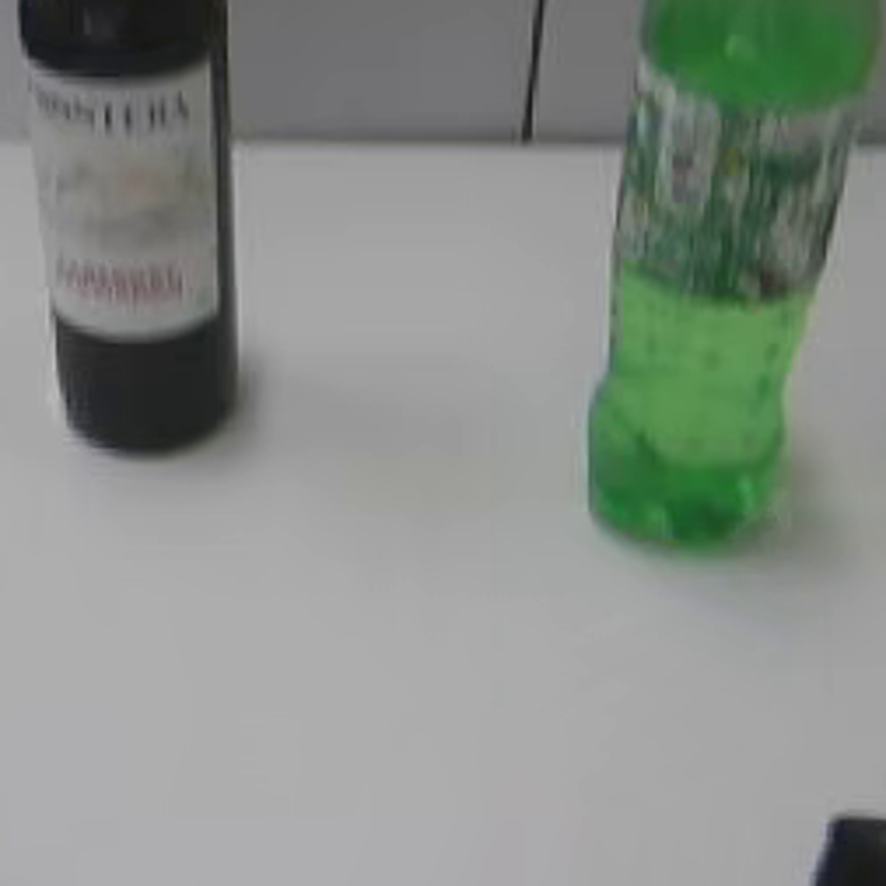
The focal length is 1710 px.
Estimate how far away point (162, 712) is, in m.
0.480
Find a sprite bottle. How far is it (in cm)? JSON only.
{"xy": [730, 190], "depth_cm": 44.9}
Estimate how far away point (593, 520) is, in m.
0.546
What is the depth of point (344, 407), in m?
0.586
